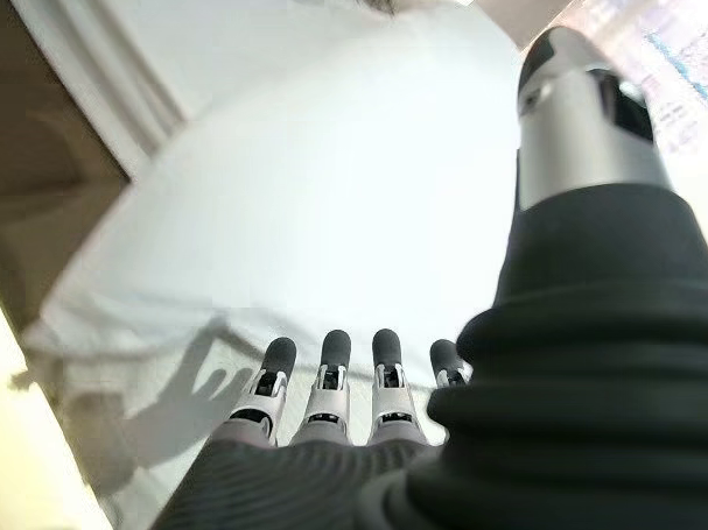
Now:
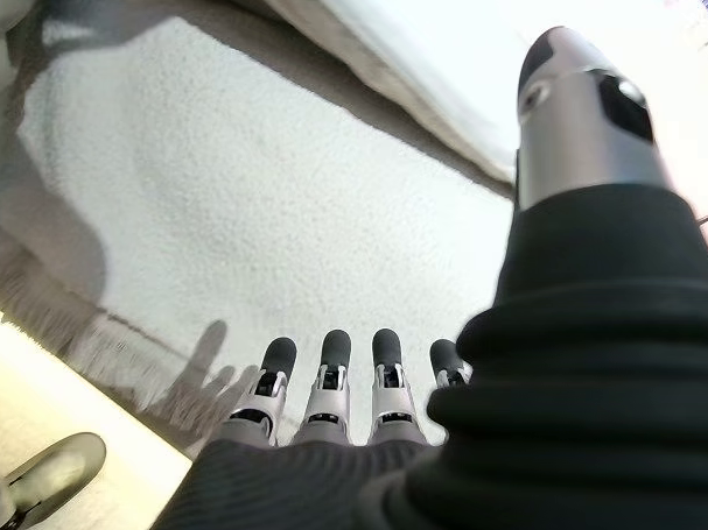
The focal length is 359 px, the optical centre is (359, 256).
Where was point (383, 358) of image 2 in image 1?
on the gripper
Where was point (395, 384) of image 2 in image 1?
on the gripper
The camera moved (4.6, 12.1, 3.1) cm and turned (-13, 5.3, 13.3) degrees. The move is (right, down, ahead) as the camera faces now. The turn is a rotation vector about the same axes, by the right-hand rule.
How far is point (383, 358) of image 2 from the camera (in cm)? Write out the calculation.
Match in image 1: it moves with the camera, so can't triangulate
Depth by eye ≈ 15.0 cm
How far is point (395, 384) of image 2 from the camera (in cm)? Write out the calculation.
Match in image 1: it moves with the camera, so can't triangulate
Depth by eye ≈ 13.6 cm
